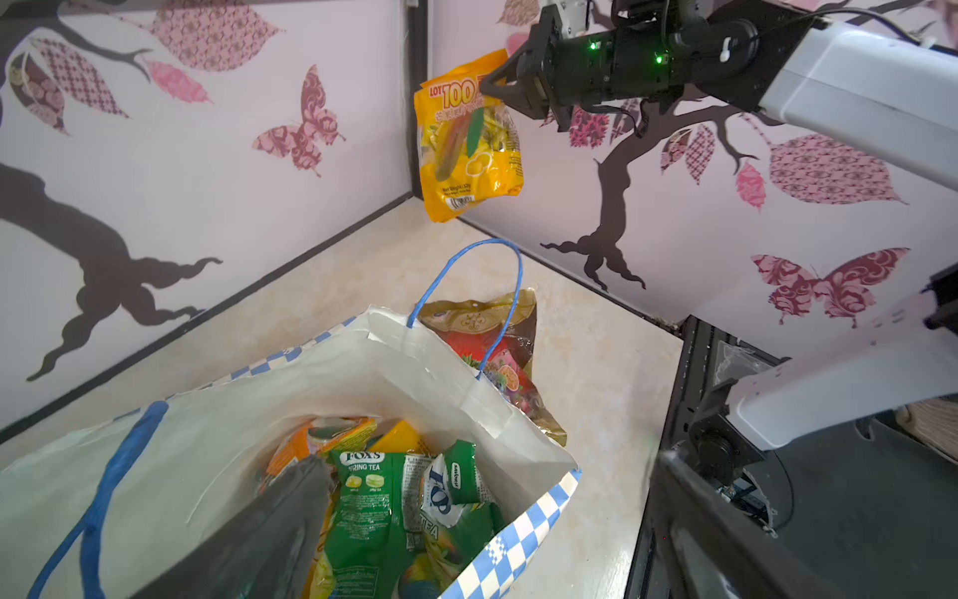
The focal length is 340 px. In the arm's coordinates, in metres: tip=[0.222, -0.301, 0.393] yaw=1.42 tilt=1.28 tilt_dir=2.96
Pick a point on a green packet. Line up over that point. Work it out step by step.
Green packet: pixel (460, 512)
Where the gripper would land: (455, 575)
Offset right in the picture ~ 0.008 m
Offset up in the picture ~ 0.056 m
Picture right, in the arm's axes = (cos(yaw), sin(yaw)) = (cos(1.42), sin(1.42)) = (0.150, 0.989)
Picture up, in the arm's axes = (-sin(yaw), cos(yaw)) = (-0.989, 0.150)
Move = offset right * picture right + offset up * picture up = 0.008 * (0.150, 0.989) + 0.056 * (-0.989, 0.150) = (-0.054, 0.016) m
New position = tip + move = (0.222, -0.301) + (-0.054, 0.016) = (0.168, -0.285) m
Length of the move = sqrt((-0.054)**2 + 0.016**2) = 0.056 m
Already lined up (within 0.02 m)? 0.056 >= 0.02, so no
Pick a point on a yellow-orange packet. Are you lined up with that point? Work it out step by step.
Yellow-orange packet: pixel (470, 160)
Where the gripper would land: (455, 575)
Offset right in the picture ~ -0.003 m
Offset up in the picture ~ 0.360 m
Picture right, in the arm's axes = (cos(yaw), sin(yaw)) = (cos(1.42), sin(1.42)) = (0.150, 0.989)
Picture up, in the arm's axes = (-sin(yaw), cos(yaw)) = (-0.989, 0.150)
Move = offset right * picture right + offset up * picture up = -0.003 * (0.150, 0.989) + 0.360 * (-0.989, 0.150) = (-0.356, 0.051) m
New position = tip + move = (0.222, -0.301) + (-0.356, 0.051) = (-0.134, -0.250) m
Length of the move = sqrt((-0.356)**2 + 0.051**2) = 0.360 m
Lined up (within 0.02 m)? 0.360 >= 0.02, so no
